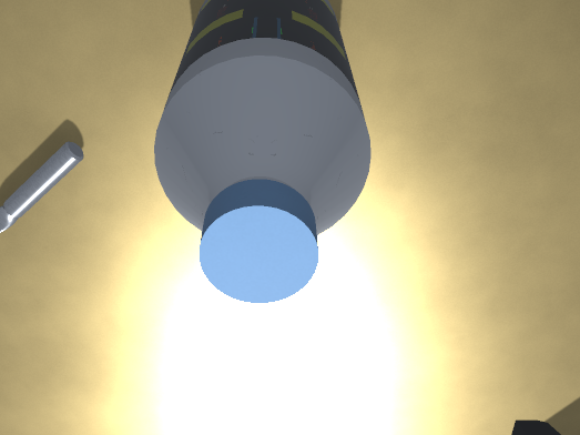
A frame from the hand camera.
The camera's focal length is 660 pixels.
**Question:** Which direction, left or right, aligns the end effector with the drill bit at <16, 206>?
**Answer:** left

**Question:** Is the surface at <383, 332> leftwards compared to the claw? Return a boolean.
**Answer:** false

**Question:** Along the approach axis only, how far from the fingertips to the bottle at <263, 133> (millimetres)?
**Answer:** 91

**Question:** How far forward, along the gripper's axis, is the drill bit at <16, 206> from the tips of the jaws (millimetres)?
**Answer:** 227

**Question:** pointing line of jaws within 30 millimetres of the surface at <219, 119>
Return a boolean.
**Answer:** true

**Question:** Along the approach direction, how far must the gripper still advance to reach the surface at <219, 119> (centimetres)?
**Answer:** 9.8

